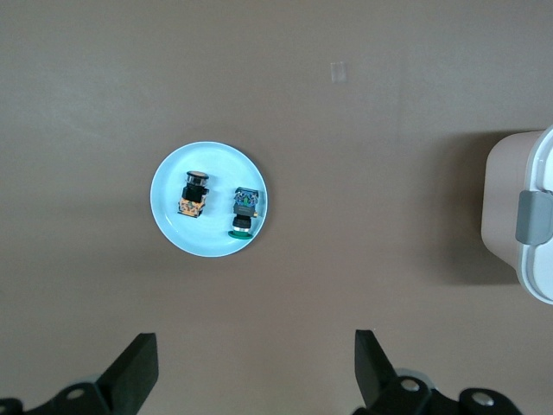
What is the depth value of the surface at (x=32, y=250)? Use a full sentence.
Along the camera's viewing axis, the surface at (x=32, y=250) is 56.4 cm out.

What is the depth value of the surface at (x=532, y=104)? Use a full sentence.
Along the camera's viewing axis, the surface at (x=532, y=104) is 50.5 cm out.

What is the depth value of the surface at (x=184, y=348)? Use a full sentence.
Along the camera's viewing axis, the surface at (x=184, y=348) is 60.0 cm out.

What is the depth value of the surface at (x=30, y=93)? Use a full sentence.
Along the camera's viewing axis, the surface at (x=30, y=93) is 51.1 cm out.

